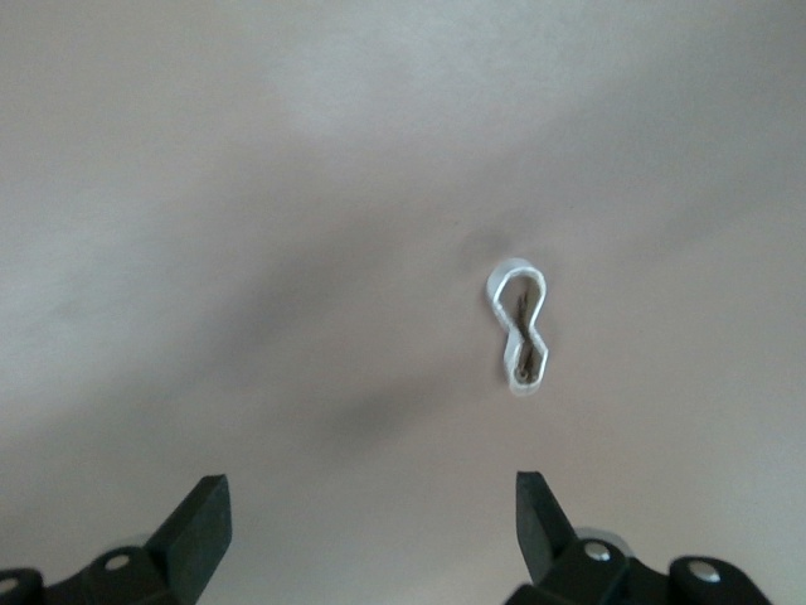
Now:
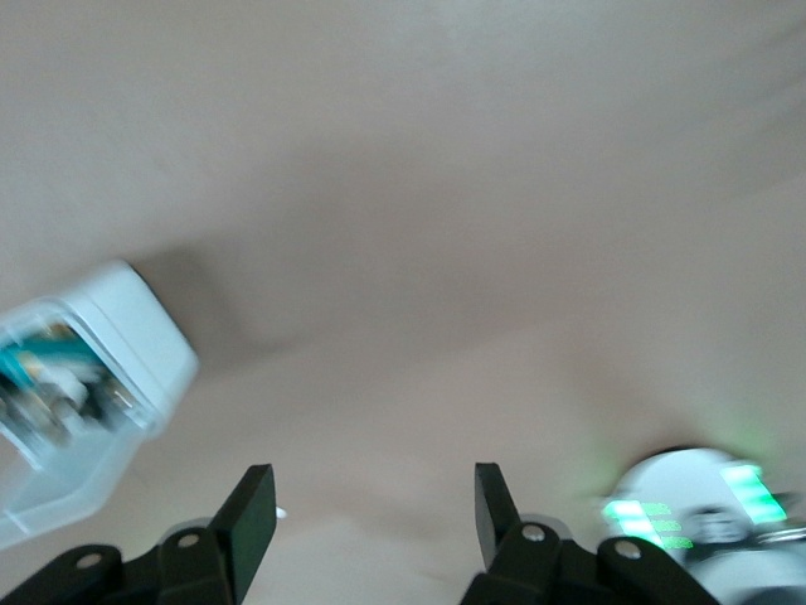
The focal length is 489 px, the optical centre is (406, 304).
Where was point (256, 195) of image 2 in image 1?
[37, 473]
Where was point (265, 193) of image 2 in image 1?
[51, 467]
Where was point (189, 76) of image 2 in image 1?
out of view
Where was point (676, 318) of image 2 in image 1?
[784, 536]
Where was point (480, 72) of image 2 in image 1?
[381, 225]
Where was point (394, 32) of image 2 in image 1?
[209, 182]
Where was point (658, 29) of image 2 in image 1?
[689, 107]
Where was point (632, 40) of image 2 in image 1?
[647, 132]
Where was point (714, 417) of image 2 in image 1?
out of view
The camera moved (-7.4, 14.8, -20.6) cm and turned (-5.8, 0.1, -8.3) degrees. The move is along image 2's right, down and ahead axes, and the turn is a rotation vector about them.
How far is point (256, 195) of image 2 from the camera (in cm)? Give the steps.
Match in image 1: (37, 473)
Lens distortion: small
Without the rotation = (37, 473) rotated by (5.8, -0.1, 8.3) degrees = (28, 366)
Shift in x = 28 - 256 = -228 px
Pixels from centre = 28 - 406 = -378 px
Depth = (focal length · move right - pixels from centre · move ahead) / shift = (489 · (-7.4) - (-378) · (-20.6)) / (-228) = (-3618.6 - 7786.8) / (-228) = -11405.4 / (-228) = 50.0 cm
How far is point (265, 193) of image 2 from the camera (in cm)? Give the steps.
Match in image 1: (51, 467)
Lens distortion: small
Without the rotation = (51, 467) rotated by (5.8, -0.1, 8.3) degrees = (42, 363)
Shift in x = 42 - 265 = -223 px
Pixels from centre = 42 - 406 = -364 px
Depth = (focal length · move right - pixels from centre · move ahead) / shift = (489 · (-7.4) - (-364) · (-20.6)) / (-223) = (-3618.6 - 7498.4) / (-223) = -11117 / (-223) = 49.9 cm
